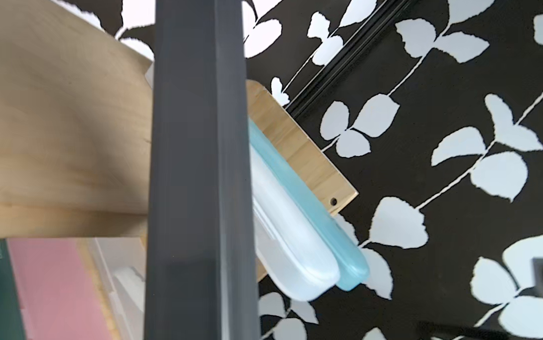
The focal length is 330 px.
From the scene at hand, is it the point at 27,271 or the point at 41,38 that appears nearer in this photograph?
the point at 41,38

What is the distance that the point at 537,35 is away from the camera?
69.5cm

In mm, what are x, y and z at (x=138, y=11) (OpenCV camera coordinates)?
(-181, -201, 431)

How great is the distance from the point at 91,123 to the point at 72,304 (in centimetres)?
22.2

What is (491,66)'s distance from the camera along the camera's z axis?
2.350 ft

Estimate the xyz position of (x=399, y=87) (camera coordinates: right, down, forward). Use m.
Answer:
(0.262, -0.164, 0.780)

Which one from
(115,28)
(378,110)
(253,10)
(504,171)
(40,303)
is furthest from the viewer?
(378,110)

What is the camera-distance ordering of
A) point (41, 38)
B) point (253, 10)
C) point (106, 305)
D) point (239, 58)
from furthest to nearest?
point (253, 10) > point (106, 305) > point (41, 38) > point (239, 58)

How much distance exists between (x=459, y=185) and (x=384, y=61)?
29.0cm

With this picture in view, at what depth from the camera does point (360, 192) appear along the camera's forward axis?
30.68 inches

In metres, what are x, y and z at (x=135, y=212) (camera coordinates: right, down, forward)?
(-0.058, 0.017, 0.135)

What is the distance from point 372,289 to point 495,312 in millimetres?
194

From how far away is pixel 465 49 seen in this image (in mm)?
740

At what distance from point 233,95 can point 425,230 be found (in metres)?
0.707

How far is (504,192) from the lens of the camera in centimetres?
67.6

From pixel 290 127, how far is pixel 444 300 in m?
0.496

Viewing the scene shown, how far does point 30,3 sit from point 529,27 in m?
0.804

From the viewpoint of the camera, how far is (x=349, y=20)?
75.9cm

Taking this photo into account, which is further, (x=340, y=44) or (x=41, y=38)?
(x=340, y=44)

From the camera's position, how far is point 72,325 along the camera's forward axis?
279mm

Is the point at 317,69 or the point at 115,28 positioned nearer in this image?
the point at 115,28

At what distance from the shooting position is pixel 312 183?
375mm

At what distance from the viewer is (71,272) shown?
31.4 centimetres
